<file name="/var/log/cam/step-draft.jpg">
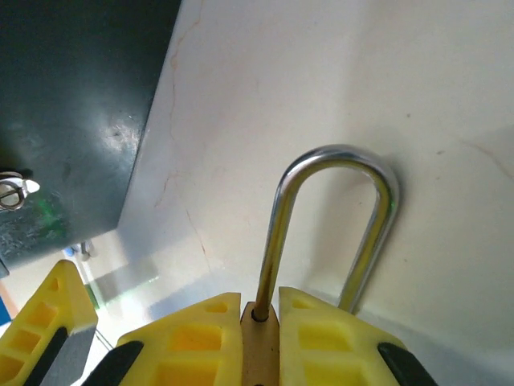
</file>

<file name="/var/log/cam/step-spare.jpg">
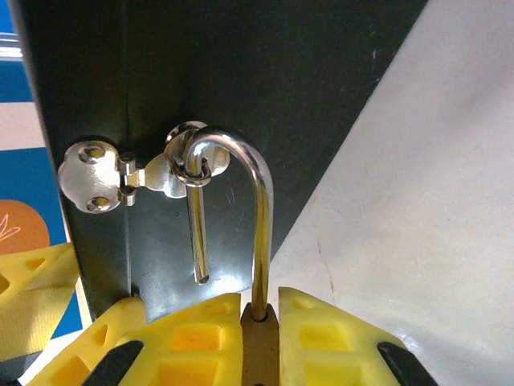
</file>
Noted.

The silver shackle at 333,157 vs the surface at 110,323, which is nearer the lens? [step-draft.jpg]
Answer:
The silver shackle at 333,157 sits closer.
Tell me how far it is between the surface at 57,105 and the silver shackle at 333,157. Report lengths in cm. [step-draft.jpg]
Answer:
approx 9.2 cm
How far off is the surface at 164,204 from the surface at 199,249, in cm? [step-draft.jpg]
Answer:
Approximately 3.1 cm.
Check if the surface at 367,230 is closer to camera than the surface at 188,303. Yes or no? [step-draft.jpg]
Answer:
yes
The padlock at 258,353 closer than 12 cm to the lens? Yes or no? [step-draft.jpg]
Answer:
yes
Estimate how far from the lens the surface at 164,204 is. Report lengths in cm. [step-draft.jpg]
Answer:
About 15.5 cm from the camera.
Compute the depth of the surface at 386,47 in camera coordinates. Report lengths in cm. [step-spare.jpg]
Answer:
Approximately 7.9 cm.
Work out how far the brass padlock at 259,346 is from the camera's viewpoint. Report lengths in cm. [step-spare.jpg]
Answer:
About 7.0 cm from the camera.
